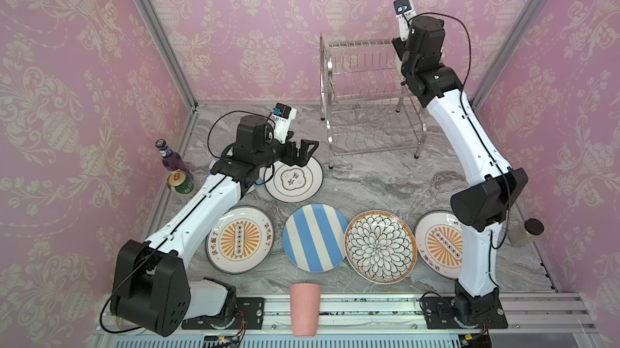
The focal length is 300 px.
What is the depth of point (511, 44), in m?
1.014
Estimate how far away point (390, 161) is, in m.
1.058
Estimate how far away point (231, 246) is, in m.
0.862
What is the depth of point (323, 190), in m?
0.980
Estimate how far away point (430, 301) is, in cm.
76.6
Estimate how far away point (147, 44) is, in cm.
96.8
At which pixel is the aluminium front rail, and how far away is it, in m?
(372, 327), 0.746 m
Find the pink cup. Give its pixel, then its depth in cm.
(305, 299), 72.3 cm
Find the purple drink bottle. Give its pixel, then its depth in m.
(171, 160), 0.895 m
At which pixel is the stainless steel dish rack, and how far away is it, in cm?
(361, 111), 120.8 cm
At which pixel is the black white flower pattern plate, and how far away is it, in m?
(381, 246), 0.860 m
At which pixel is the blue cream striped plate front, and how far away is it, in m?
(315, 238), 0.881 m
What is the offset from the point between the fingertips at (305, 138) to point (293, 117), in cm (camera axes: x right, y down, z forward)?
-2.5, -5.5, -8.9
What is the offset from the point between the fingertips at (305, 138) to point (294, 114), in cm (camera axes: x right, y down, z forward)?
-2.3, -6.2, -8.6
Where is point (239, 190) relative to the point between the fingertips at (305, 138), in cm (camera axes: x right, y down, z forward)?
-11.9, 9.6, -23.6
